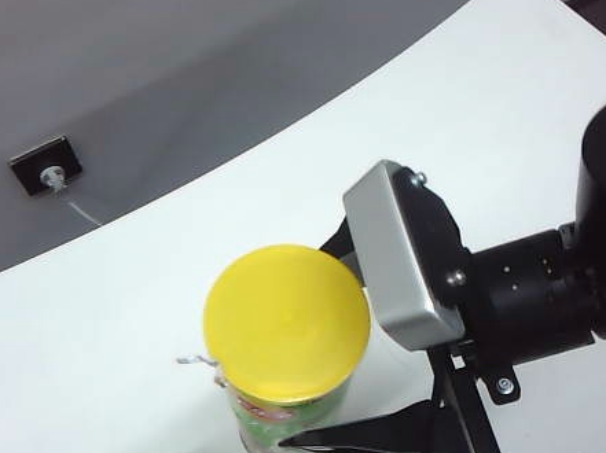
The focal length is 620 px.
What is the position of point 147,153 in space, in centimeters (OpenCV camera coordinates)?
(-25.9, -12.3, 104.0)

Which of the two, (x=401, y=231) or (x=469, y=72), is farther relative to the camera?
(x=469, y=72)

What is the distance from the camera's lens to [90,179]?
3.304 ft

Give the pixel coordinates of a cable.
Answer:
[55, 183]

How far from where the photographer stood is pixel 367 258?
0.724 feet

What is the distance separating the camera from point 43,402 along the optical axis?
0.447 meters

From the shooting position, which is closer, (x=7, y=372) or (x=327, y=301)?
(x=327, y=301)

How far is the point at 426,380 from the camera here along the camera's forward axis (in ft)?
1.512

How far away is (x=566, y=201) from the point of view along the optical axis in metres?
0.541

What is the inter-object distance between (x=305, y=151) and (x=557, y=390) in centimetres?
28.2

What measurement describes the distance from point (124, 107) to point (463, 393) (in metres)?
0.796

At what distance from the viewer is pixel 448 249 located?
0.738ft

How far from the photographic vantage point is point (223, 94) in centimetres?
104.5

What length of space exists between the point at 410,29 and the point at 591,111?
0.709 m

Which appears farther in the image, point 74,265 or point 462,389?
point 74,265

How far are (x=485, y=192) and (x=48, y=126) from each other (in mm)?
629

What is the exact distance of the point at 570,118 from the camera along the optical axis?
23.02 inches

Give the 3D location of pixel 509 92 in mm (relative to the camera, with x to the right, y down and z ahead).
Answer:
(194, -126, 599)
